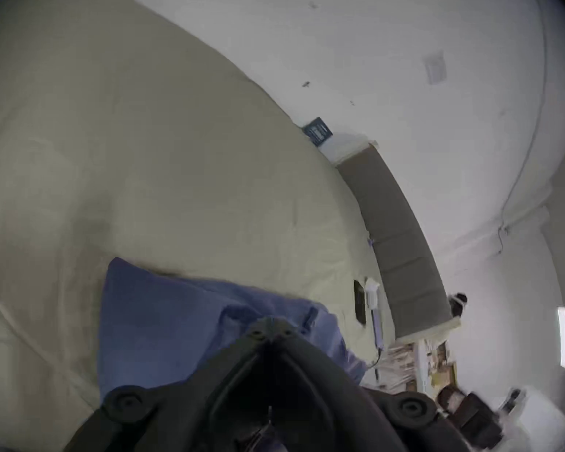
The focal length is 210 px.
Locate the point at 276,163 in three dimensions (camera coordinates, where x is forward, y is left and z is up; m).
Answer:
(0.538, 0.015, 0.169)

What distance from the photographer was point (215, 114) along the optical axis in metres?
0.394

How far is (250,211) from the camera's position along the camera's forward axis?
0.354 meters

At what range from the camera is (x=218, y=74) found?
524 mm

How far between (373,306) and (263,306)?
613mm

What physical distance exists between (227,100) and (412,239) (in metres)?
0.972

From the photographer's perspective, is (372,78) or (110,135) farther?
(372,78)

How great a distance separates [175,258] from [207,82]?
484mm

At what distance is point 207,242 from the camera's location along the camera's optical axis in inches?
9.89

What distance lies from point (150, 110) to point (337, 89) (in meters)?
1.051

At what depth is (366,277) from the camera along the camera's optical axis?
30.00 inches

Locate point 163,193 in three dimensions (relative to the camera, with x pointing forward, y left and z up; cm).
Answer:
(22.2, 14.3, 4.0)

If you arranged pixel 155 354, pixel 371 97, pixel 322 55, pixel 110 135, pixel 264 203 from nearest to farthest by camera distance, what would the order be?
pixel 155 354 → pixel 110 135 → pixel 264 203 → pixel 322 55 → pixel 371 97

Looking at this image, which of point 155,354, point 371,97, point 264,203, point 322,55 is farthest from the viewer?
point 371,97

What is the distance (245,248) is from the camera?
0.304m

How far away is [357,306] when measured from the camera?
59.6 centimetres

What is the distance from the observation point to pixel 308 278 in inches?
16.51

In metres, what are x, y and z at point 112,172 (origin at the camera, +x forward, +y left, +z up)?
(0.171, 0.185, 0.061)

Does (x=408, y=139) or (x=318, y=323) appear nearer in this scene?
(x=318, y=323)

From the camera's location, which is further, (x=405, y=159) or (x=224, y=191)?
(x=405, y=159)

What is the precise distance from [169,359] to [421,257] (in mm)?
1029

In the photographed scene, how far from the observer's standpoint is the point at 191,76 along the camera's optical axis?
1.259 ft

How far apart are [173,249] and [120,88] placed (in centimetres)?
27.1
